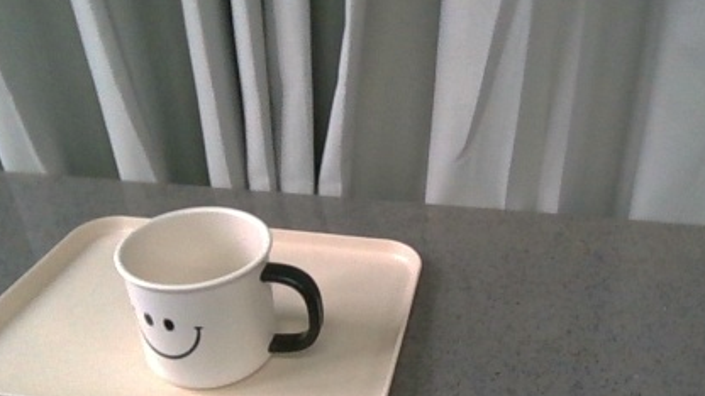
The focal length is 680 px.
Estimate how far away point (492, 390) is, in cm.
43.9
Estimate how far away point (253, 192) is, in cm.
68.1
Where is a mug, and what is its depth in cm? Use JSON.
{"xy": [199, 298], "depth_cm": 38.6}
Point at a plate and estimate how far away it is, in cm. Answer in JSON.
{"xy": [38, 332], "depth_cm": 48.6}
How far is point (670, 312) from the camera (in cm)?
51.2
